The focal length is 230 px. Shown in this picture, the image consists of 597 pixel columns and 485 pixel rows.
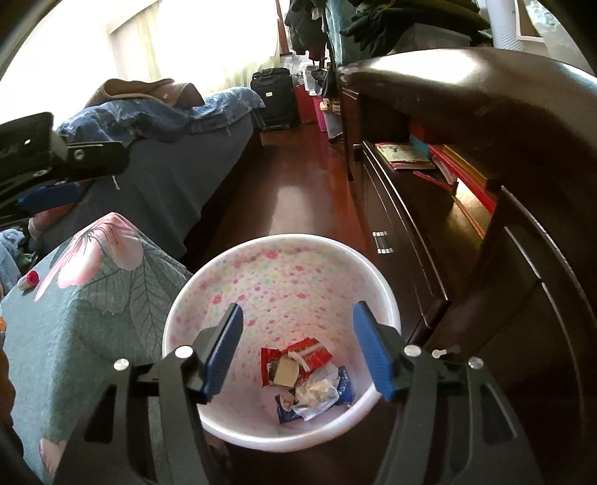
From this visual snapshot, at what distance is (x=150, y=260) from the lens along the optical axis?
291 mm

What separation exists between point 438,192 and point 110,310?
56.9cm

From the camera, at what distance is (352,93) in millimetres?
638

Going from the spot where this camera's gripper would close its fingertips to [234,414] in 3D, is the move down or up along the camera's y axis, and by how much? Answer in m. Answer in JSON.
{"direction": "down", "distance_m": 0.146}

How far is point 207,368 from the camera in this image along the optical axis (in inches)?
2.62

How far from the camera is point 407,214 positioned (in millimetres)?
367

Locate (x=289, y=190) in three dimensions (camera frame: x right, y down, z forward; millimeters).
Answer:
(-56, -326, 1277)

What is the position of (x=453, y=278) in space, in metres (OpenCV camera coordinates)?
(0.203, 0.041, 0.252)

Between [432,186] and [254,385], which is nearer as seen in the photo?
[254,385]

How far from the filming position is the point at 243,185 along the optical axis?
1.423 m

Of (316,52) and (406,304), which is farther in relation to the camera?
(316,52)

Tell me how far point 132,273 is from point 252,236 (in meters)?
0.779

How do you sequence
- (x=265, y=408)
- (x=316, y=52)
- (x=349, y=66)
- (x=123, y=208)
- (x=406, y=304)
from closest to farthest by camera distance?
(x=265, y=408) → (x=406, y=304) → (x=123, y=208) → (x=349, y=66) → (x=316, y=52)

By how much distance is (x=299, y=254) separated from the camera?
0.271 m

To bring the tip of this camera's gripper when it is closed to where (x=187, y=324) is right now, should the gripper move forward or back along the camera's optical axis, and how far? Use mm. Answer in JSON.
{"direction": "forward", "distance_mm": 85}

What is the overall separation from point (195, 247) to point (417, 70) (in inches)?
38.46

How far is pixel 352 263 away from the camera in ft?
0.748

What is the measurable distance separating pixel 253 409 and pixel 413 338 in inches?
11.25

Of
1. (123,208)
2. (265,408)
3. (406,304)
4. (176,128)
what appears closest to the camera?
(265,408)

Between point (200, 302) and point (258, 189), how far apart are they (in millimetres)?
1193

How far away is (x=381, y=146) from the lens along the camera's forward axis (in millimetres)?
587

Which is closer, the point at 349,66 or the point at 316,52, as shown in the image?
the point at 349,66

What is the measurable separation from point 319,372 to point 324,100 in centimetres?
195.3

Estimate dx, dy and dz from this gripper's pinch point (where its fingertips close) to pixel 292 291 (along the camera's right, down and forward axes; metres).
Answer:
(-0.011, 0.025, 0.191)

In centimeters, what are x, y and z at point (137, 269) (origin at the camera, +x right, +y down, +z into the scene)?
(-22.9, 3.1, 26.3)

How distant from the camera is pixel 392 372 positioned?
0.066 meters

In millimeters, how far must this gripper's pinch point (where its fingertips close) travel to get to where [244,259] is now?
156
